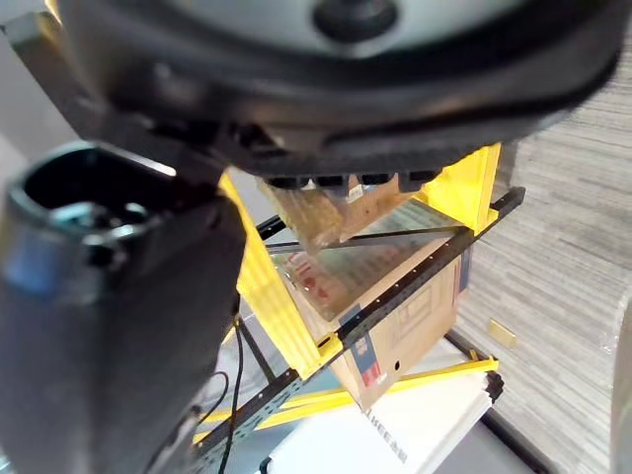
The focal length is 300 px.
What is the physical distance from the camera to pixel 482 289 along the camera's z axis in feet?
4.167

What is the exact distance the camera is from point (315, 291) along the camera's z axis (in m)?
0.667

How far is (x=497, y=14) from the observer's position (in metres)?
0.042

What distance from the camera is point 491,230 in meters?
1.046

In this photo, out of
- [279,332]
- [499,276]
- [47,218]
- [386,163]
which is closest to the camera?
[47,218]

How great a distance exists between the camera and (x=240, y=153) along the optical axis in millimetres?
63

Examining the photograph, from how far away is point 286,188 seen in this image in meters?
0.097

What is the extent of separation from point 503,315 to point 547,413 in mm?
556

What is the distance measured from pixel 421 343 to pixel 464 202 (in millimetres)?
432

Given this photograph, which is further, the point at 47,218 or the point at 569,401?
the point at 569,401

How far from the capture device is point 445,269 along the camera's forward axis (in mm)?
775

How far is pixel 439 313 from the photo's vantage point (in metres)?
0.881

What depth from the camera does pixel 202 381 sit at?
6.6 cm

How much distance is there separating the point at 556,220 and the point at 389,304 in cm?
56.7

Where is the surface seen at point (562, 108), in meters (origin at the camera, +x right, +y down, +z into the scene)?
(0.044, -0.025, 0.054)

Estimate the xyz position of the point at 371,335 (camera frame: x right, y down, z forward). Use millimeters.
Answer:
(113, 214, 708)

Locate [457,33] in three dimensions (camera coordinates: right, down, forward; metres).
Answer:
(0.020, -0.031, 0.043)

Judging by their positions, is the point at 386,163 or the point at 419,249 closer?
the point at 386,163

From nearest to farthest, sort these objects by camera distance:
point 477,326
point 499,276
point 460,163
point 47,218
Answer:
point 47,218 → point 460,163 → point 499,276 → point 477,326

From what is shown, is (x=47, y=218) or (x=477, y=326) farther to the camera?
(x=477, y=326)

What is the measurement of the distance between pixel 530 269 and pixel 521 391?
797 mm

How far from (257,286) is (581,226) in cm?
86.6

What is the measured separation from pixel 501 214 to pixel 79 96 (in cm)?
90.5
